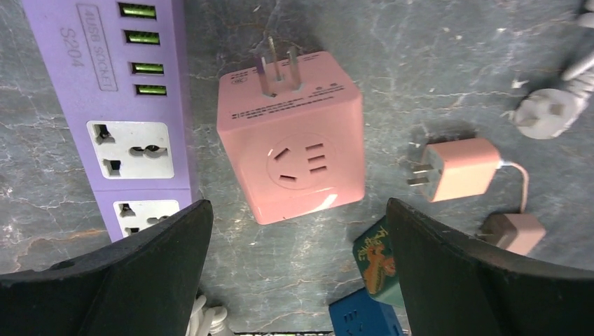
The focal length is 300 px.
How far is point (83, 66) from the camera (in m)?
0.118
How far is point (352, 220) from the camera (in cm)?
25.9
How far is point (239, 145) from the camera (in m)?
0.120
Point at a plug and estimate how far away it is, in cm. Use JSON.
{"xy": [289, 113], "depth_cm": 11.8}
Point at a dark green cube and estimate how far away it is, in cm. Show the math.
Location: (372, 248)
Edge pixels: (368, 230), (384, 302)
Apparent size = √((384 - 368)² + (302 - 230)²) = 74 px
Actual size ≈ 5.9 cm
Depth = focal length · actual size / apparent size = 300 · 5.9 / 74 = 23.9 cm
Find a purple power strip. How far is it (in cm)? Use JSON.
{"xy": [90, 52], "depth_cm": 11.5}
